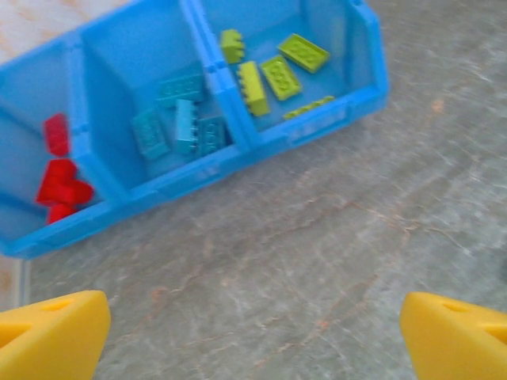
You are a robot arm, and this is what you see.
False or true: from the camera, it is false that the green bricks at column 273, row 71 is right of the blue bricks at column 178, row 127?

false

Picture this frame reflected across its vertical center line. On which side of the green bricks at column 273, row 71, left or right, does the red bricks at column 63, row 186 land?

right

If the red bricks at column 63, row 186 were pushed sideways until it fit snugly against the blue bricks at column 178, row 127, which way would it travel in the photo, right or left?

right

